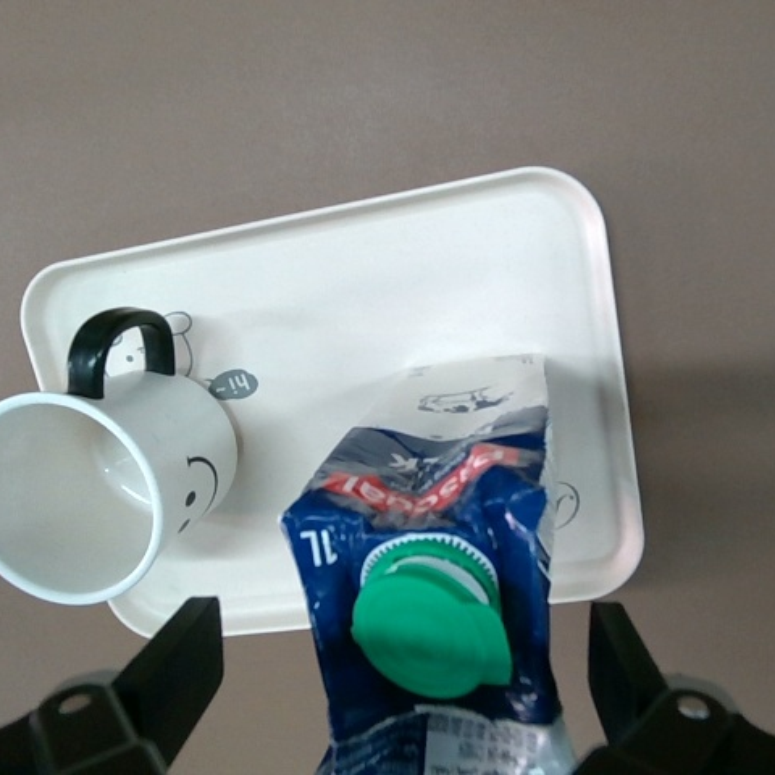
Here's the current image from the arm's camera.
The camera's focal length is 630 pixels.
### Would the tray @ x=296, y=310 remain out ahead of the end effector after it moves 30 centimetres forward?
no

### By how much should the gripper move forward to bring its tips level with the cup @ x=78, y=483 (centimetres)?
roughly 16.2 centimetres

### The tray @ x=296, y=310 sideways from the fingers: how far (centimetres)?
left 6.9 centimetres

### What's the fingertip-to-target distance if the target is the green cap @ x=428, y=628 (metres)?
roughly 0.035 metres

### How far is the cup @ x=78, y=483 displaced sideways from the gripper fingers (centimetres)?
left 18.3 centimetres

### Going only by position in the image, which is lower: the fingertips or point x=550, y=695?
point x=550, y=695

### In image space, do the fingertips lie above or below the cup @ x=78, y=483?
below

